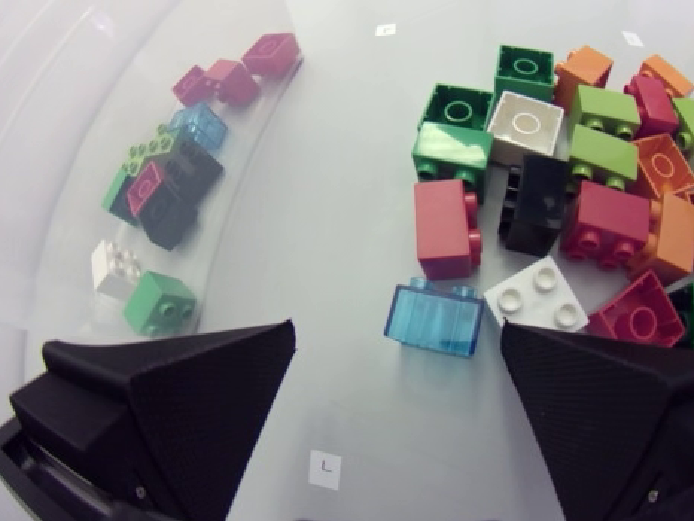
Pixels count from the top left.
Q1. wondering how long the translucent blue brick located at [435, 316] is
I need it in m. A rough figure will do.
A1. 0.03 m

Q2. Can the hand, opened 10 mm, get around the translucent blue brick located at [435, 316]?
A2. no

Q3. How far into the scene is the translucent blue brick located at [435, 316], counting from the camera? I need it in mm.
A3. 112 mm

